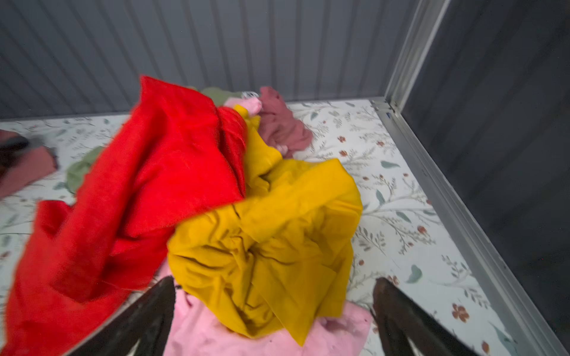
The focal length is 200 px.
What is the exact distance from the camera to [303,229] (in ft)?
0.796

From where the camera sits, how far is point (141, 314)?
0.069m

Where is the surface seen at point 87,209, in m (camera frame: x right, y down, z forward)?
(-0.162, 0.029, 0.174)

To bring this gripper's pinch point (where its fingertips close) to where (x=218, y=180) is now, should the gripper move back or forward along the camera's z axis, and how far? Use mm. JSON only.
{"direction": "forward", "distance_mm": 90}

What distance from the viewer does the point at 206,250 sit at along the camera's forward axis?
0.235 metres

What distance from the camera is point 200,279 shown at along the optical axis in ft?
0.742

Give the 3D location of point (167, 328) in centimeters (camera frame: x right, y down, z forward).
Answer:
(-4.5, 6.1, 8.5)

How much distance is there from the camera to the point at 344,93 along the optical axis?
53.3 centimetres

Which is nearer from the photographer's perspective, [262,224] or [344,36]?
[262,224]

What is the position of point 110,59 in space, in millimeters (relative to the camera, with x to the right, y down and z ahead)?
(-382, -250, 467)

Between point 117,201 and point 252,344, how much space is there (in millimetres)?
187

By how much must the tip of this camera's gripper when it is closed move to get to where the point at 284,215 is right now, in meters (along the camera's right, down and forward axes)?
(0.013, -0.006, 0.133)

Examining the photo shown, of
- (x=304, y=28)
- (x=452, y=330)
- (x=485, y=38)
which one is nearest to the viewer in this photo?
(x=452, y=330)

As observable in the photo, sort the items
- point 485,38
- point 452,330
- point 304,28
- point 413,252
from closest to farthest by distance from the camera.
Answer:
point 452,330, point 413,252, point 485,38, point 304,28

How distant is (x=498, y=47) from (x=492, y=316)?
0.332 m

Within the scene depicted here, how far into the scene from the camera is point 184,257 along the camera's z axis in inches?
9.22

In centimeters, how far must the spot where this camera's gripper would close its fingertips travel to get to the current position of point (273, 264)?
15.4

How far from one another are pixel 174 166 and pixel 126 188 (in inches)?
1.77

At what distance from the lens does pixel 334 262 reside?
251 mm

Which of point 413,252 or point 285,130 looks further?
point 285,130

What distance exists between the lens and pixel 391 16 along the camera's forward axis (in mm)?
413

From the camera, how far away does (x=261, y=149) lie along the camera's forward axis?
10.18 inches

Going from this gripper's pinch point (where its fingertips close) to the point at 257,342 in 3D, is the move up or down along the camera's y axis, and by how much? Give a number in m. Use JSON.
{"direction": "down", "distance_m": 0.113}

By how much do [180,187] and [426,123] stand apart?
0.500 m

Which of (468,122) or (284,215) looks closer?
(284,215)

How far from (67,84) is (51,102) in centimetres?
9.3

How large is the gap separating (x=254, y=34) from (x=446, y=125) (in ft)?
1.392
